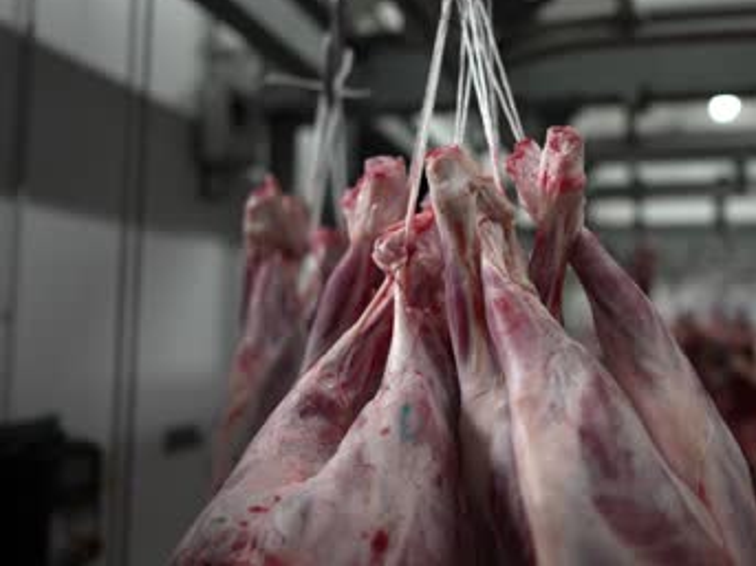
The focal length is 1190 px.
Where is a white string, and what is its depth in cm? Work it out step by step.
Pixel: (501, 73)
Edges: (479, 1), (519, 137)
Size in pixels = √((519 − 479)² + (137 − 1)²) = 142 px
Physical size ≈ 14.8 cm
Depth = focal length × physical size / size in pixels = 1190 × 14.8 / 142 = 124.0 cm
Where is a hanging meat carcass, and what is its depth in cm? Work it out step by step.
Pixel: (265, 320)
Edges: (217, 487), (287, 197)
Size in pixels = √((287 − 217)² + (487 − 197)²) = 298 px
Physical size ≈ 37.8 cm
Depth = focal length × physical size / size in pixels = 1190 × 37.8 / 298 = 150.9 cm
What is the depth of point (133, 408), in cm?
210.2
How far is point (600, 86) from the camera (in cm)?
212.6
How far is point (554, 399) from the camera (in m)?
1.03
